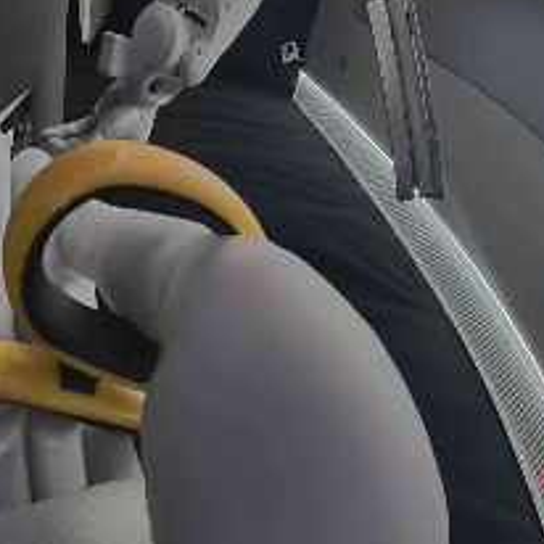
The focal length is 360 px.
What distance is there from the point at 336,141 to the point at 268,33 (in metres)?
0.876

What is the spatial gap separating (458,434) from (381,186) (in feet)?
3.705

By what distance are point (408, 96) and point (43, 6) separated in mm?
684

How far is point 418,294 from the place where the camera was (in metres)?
1.664

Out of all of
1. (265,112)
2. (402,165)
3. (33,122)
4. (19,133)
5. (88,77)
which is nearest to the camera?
(19,133)

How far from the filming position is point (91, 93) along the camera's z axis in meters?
1.647

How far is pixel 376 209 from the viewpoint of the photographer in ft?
6.608

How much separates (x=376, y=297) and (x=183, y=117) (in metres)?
1.205

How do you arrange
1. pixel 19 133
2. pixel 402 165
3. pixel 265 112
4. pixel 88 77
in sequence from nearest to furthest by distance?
pixel 19 133 < pixel 402 165 < pixel 88 77 < pixel 265 112

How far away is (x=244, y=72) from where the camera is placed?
2.572 metres

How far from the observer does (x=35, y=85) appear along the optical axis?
396mm

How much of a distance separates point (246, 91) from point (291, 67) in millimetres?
438

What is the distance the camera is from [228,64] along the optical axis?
8.143 ft

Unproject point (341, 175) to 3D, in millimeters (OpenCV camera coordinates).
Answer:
(422, -446, 2113)

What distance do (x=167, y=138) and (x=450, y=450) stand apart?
1.565 meters

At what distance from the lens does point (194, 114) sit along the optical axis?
1893 millimetres

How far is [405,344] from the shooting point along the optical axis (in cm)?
139.8

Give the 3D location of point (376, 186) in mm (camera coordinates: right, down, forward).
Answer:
(598, -382, 2021)

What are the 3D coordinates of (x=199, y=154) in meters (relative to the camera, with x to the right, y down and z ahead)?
(-0.325, -0.447, 1.632)

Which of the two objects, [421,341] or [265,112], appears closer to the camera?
[421,341]

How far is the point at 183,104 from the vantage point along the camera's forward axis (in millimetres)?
1928

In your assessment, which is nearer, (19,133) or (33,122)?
(19,133)
